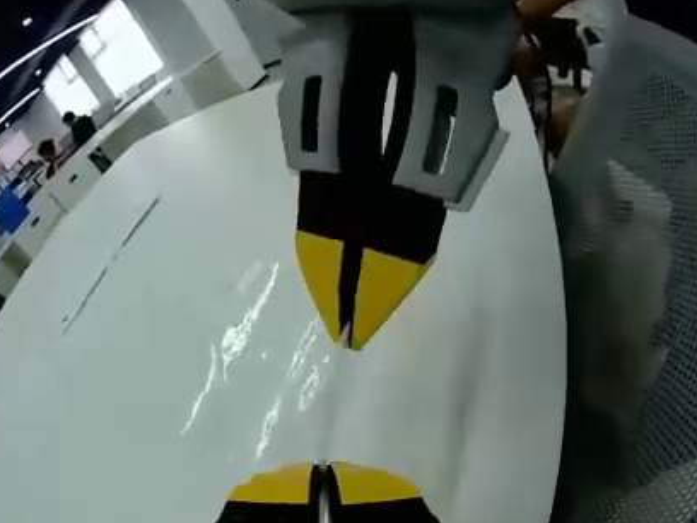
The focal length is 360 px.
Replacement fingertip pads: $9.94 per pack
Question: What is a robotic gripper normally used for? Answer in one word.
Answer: Grasping

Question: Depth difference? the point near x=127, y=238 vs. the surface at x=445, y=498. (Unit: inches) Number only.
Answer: 14.5

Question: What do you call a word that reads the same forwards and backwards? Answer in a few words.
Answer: A palindrome

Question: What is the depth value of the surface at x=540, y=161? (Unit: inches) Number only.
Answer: 12.2

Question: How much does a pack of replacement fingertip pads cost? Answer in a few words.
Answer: $9.94 per pack

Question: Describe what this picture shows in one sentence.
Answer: A gripper with yellow and black tips hangs over a shiny white table in an office-like room, with grey mesh at the right and people in the background.

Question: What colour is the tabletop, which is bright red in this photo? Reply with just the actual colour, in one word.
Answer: White

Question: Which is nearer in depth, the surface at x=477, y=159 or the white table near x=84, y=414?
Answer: surface at x=477, y=159

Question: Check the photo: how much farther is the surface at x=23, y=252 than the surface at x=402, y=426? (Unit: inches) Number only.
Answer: 52.8

